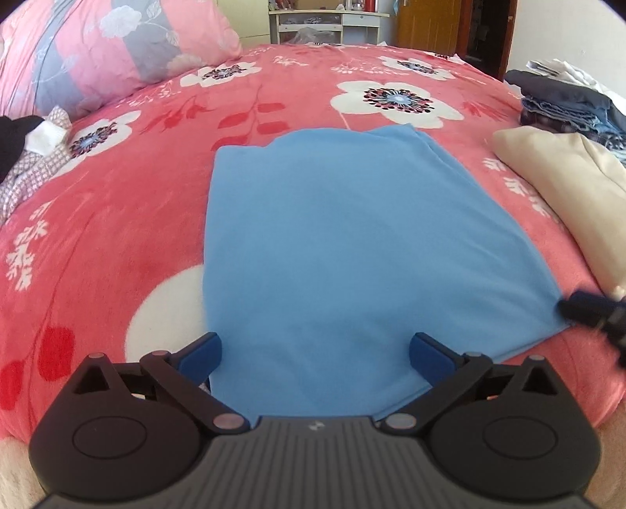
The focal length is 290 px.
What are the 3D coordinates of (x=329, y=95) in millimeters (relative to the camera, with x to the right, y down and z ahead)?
(26, -310, 457)

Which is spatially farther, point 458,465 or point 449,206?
point 449,206

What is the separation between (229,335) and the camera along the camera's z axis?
15.6cm

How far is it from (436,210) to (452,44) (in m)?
2.738

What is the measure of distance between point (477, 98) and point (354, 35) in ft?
5.672

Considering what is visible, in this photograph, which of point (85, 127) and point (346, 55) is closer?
point (85, 127)

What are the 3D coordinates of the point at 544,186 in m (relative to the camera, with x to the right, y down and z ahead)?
(0.254, -0.092, 0.241)

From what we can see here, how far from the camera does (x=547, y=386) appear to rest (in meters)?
0.064

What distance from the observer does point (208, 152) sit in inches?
12.85

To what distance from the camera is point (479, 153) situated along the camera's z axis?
1.048 ft

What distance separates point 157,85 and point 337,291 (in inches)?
31.39

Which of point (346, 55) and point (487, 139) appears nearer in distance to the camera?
point (487, 139)

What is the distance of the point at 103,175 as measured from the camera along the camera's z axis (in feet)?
1.027

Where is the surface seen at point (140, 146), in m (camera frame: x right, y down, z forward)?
(-0.268, -0.189, 0.363)

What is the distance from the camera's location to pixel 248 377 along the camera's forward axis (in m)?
0.141

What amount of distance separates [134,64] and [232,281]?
2.564 ft

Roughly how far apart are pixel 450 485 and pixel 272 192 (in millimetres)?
231

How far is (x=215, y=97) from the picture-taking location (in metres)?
0.487

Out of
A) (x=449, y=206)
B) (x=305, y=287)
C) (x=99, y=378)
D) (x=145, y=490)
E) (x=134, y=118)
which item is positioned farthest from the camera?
(x=134, y=118)

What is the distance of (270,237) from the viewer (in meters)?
0.202

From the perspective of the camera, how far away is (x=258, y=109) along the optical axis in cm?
42.1

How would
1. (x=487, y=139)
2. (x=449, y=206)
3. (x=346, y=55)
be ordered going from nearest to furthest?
(x=449, y=206) → (x=487, y=139) → (x=346, y=55)

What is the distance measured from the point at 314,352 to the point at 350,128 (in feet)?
1.057
